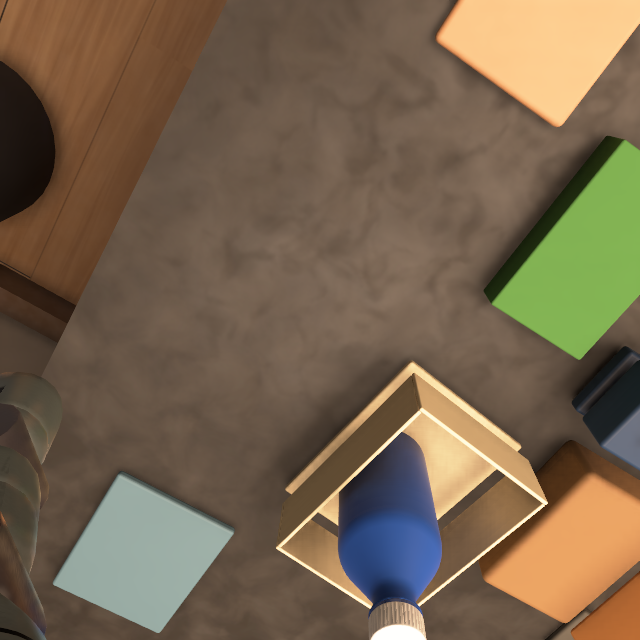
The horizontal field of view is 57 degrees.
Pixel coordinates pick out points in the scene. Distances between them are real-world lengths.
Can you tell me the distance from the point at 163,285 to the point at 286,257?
0.10 m

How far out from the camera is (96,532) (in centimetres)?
52.6

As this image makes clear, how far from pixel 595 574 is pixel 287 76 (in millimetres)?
441

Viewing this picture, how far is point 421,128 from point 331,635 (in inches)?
18.82

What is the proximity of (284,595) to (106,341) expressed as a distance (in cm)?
29.6

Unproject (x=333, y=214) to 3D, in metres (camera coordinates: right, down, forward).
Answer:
(0.010, -0.074, 0.413)

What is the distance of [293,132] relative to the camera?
392mm

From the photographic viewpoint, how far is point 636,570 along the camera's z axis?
1.724 ft

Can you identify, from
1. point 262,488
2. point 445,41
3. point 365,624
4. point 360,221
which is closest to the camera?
point 445,41

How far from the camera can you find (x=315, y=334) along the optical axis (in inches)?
17.68

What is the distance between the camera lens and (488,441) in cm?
42.3

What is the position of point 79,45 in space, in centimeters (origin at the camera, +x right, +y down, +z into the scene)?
(-50.4, -57.5, 122.6)

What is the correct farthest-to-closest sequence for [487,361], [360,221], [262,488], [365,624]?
[365,624] > [262,488] > [487,361] > [360,221]

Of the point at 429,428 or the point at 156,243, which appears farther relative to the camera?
the point at 429,428

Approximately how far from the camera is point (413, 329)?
44.4 cm

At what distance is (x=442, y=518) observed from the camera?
20.17 inches

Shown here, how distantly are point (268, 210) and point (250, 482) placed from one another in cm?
23.8

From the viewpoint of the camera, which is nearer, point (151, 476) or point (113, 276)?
point (113, 276)

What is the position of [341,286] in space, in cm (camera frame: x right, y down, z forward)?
(1.6, -2.5, 43.3)

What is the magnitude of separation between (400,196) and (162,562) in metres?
0.39

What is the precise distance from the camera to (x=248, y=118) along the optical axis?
0.39 m

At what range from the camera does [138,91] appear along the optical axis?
1.26 m

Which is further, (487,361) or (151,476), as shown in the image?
(151,476)
